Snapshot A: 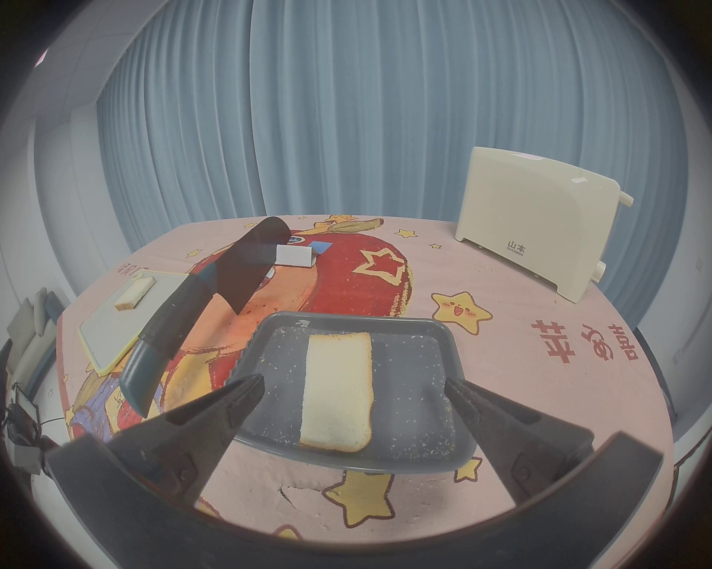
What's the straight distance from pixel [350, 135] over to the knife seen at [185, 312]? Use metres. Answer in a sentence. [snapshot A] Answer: My estimate is 0.897 metres.
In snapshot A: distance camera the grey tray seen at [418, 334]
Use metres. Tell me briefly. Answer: About 0.147 metres.
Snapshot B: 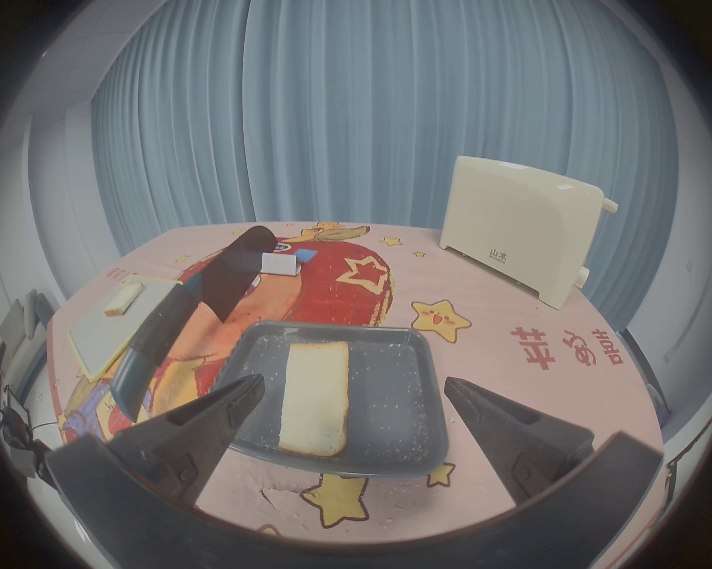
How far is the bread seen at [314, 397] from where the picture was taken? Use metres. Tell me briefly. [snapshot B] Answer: 0.111 metres.
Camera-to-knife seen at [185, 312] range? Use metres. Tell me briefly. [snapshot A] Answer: About 0.106 metres.
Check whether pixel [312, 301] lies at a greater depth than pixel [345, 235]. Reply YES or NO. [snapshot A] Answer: NO.
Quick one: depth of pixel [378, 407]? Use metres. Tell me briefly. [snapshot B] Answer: Around 0.111 metres.
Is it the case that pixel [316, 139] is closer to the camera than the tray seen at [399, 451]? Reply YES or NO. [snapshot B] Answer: NO.
